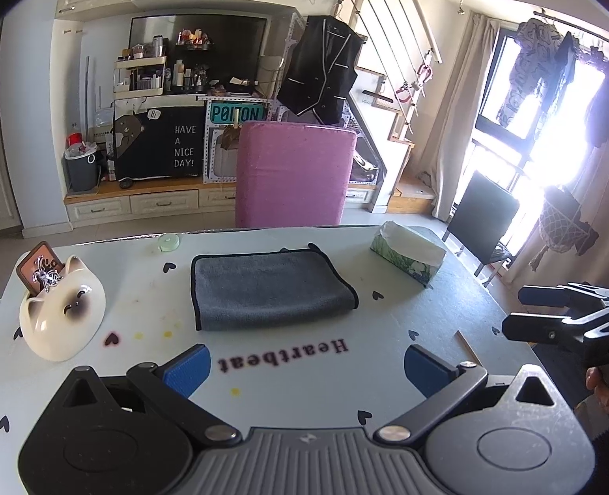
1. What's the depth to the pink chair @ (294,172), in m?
1.778
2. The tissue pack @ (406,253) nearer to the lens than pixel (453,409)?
no
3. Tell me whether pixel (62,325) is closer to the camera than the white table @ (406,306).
yes
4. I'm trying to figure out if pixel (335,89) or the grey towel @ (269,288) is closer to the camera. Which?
grey towel @ (269,288)
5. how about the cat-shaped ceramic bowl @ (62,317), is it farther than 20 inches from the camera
no
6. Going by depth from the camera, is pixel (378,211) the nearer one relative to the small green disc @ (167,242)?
no
